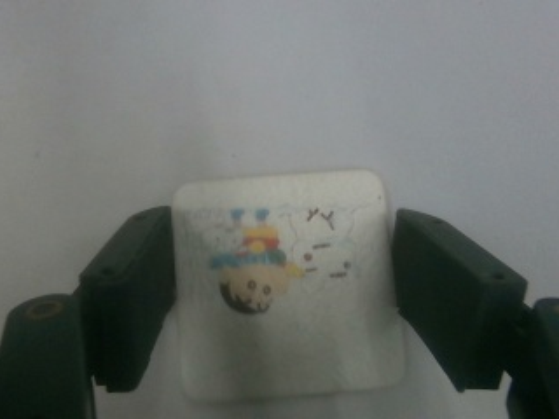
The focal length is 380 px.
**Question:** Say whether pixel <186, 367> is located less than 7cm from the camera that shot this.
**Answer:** No

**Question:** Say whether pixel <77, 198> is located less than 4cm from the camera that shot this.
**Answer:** No

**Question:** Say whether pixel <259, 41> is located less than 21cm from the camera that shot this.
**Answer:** Yes

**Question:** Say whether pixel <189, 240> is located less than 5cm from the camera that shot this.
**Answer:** No

